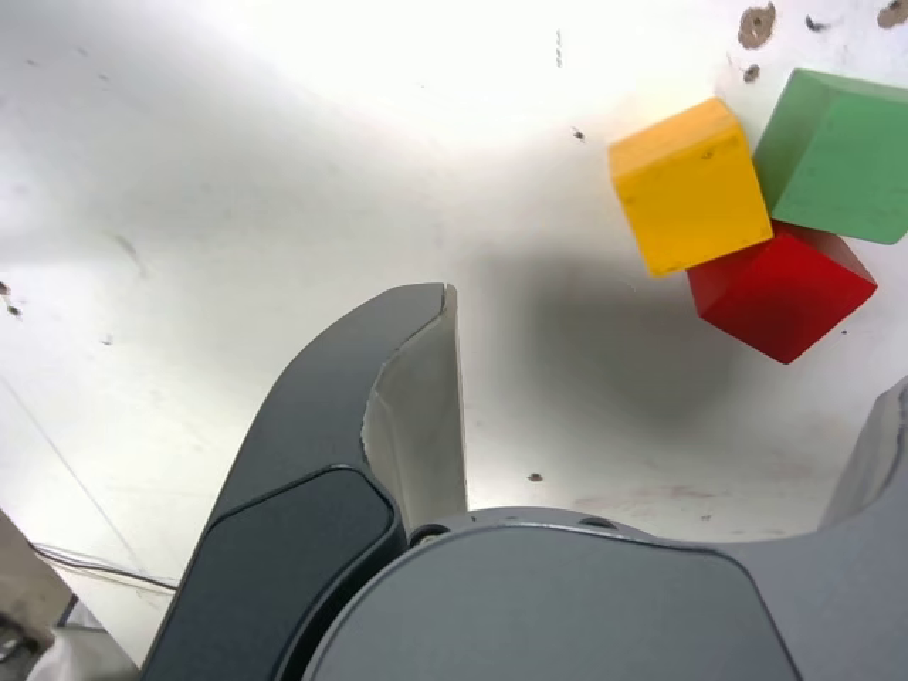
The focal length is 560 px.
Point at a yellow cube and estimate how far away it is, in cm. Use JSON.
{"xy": [683, 173], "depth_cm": 17.4}
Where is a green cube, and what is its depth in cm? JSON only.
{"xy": [830, 159], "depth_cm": 16.4}
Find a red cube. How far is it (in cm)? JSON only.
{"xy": [776, 294], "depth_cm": 18.9}
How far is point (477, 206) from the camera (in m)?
0.236
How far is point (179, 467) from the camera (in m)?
0.386
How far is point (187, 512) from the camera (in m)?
0.418
